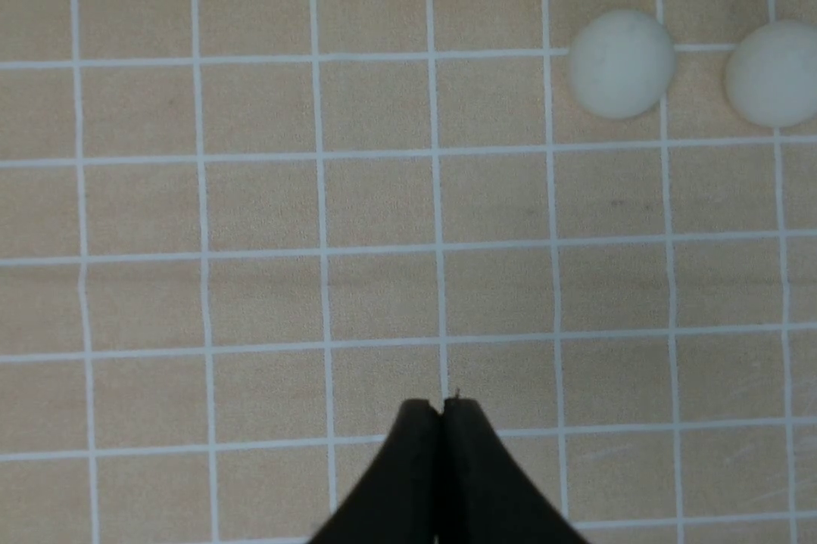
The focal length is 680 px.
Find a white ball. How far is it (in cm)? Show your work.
Position in the image: (622, 50)
Endpoints: (569, 64), (675, 64)
Apparent size = 675 - 569 = 106 px
Real size: about 3.8 cm
Distance = focal length * real size / apparent size = 680 * 3.8 / 106 = 24.4 cm
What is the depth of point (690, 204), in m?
0.28
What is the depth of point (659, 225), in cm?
28.5
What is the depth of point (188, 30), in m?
0.28
